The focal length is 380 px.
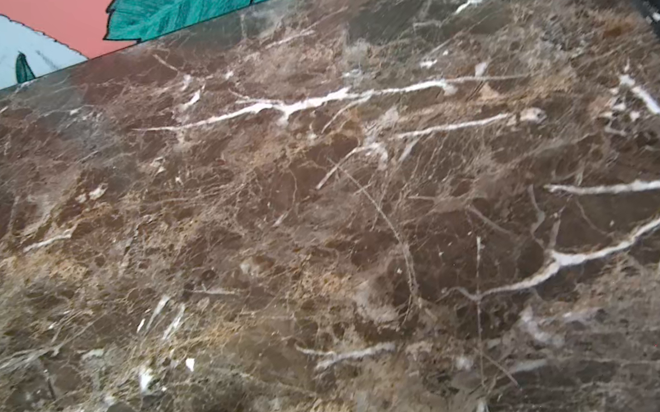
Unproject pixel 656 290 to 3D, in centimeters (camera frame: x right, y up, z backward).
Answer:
(17.6, -4.2, -17.6)

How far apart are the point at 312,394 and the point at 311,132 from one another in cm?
18.2

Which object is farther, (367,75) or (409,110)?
(367,75)

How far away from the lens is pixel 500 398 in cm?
17.8

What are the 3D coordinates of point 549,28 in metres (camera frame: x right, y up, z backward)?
(0.172, 0.129, -0.283)

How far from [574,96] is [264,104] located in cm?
24.2

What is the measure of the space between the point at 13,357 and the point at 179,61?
0.876 feet

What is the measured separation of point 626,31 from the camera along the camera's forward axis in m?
0.260

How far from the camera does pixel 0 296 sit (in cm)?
32.5

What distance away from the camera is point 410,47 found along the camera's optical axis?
0.319 metres

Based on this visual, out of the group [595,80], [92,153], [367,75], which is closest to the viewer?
[595,80]

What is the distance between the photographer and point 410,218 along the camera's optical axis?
0.244 metres

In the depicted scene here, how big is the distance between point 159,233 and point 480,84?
263 millimetres

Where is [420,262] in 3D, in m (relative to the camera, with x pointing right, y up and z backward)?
(0.058, -0.034, -0.228)

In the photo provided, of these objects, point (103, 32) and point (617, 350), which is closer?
point (617, 350)

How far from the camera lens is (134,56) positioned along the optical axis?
0.430 m

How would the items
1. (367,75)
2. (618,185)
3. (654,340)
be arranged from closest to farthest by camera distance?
(654,340), (618,185), (367,75)

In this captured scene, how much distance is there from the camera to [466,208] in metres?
0.235

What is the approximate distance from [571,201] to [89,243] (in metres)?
0.350

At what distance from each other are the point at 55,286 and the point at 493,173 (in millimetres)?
329

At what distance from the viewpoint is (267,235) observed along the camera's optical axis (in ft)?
0.900

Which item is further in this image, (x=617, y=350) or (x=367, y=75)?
(x=367, y=75)

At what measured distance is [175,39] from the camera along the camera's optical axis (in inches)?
16.64
